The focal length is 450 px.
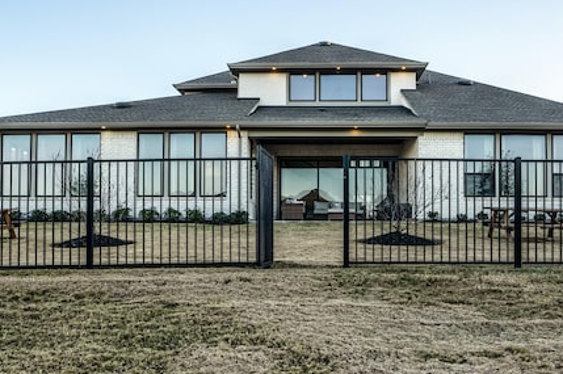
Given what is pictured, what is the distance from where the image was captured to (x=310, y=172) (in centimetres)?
1937

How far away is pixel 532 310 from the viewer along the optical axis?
164 inches

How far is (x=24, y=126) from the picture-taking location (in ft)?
54.5

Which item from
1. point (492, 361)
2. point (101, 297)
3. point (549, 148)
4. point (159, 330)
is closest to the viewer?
point (492, 361)

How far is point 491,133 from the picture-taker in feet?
53.8

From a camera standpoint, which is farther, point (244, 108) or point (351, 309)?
point (244, 108)

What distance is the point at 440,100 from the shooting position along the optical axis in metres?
18.3

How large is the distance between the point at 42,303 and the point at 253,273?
2.35 metres

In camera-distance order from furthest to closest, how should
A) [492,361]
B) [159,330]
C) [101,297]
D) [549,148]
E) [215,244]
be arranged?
[549,148] → [215,244] → [101,297] → [159,330] → [492,361]

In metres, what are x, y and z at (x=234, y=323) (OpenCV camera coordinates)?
(-0.40, 1.17, 3.76)

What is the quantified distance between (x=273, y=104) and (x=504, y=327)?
15.9m

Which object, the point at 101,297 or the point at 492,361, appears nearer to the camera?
the point at 492,361

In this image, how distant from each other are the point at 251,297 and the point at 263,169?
6.94 feet

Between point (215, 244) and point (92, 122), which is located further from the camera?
point (92, 122)

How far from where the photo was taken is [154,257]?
7.09 metres

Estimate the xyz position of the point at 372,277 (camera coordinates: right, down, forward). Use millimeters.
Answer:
(1139, 1138, 5491)

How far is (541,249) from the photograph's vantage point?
8.34m

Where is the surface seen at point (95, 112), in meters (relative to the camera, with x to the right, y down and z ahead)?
(-7.19, -2.86, 17.85)

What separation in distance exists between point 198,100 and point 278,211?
5764 millimetres

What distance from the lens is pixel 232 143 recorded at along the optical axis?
16491mm

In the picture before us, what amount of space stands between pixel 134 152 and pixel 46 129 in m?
3.28

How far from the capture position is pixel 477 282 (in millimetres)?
5191

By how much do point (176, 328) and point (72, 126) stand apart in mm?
14930
